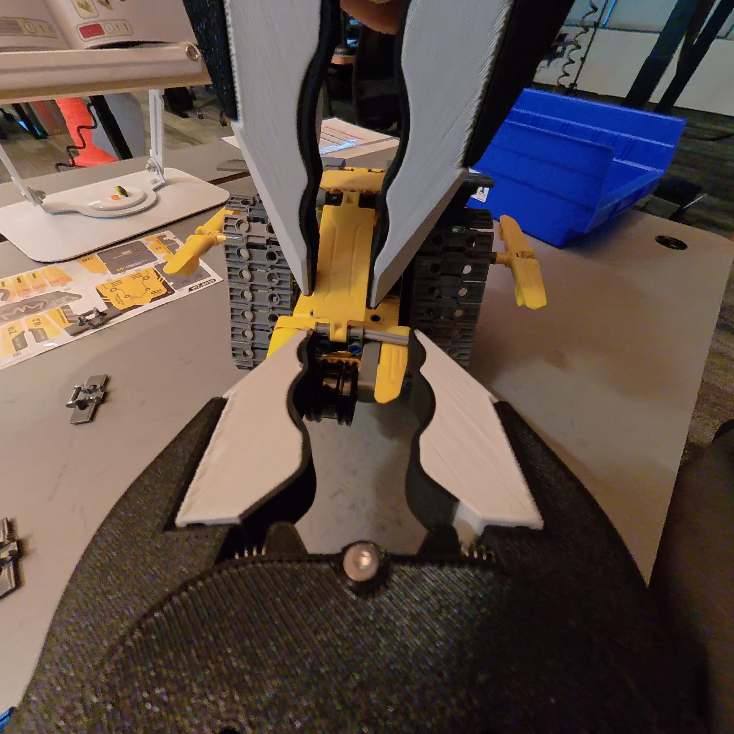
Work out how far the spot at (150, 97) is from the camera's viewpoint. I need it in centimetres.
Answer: Around 33.0 cm.
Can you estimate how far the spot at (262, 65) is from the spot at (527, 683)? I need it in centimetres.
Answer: Around 13.8 cm.
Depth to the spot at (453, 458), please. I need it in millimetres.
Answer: Around 75 mm.
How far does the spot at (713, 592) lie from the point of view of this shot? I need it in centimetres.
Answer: Around 14.7 cm.
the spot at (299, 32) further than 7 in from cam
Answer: No.
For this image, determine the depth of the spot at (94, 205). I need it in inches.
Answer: Around 14.1 in.
